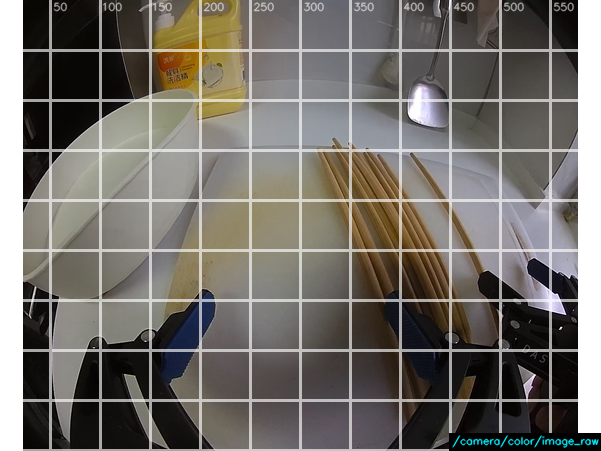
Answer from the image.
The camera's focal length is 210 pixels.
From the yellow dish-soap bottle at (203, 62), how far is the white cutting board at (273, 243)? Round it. around 0.29 m
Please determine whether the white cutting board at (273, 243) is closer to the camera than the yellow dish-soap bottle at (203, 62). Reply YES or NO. YES
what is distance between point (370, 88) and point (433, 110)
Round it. around 0.13 m
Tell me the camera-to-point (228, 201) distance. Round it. around 0.17 m
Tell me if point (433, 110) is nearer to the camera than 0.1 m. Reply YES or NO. NO
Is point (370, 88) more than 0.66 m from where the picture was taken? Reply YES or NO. NO
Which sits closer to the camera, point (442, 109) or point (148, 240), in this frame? point (148, 240)
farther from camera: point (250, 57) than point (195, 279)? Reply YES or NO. YES
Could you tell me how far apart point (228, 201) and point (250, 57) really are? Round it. around 0.30 m
